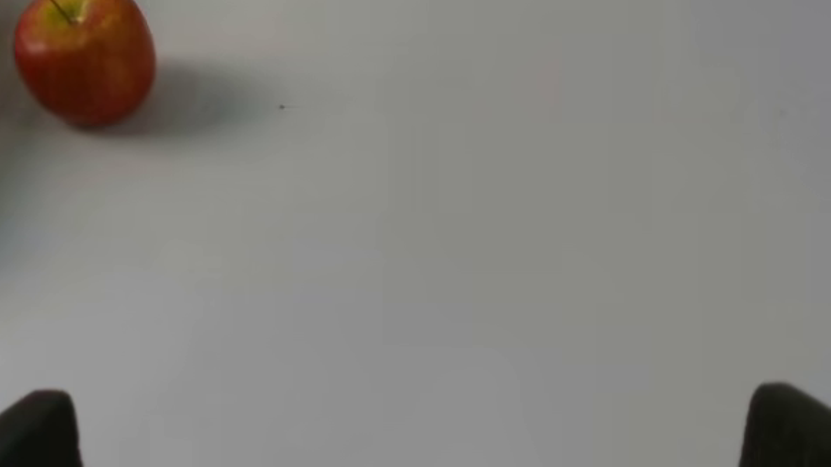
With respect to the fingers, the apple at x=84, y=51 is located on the left.
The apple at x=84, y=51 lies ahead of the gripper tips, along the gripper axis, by 15.2 in.
